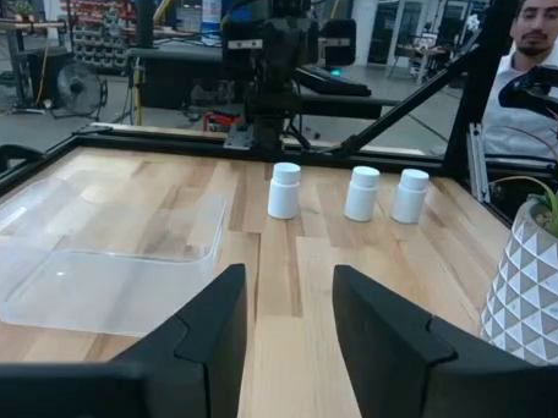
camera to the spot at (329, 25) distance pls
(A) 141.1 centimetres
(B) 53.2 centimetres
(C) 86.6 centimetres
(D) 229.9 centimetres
(B) 53.2 centimetres
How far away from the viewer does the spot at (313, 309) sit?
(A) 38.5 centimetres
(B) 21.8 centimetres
(A) 38.5 centimetres
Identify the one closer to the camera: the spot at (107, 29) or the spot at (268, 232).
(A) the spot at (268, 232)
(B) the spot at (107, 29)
(A) the spot at (268, 232)
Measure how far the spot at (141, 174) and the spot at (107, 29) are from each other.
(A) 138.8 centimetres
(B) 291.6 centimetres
(B) 291.6 centimetres
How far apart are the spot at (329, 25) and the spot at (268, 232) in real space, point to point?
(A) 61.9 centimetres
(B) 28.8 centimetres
(B) 28.8 centimetres
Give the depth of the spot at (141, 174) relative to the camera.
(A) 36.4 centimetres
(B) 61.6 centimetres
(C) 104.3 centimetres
(B) 61.6 centimetres
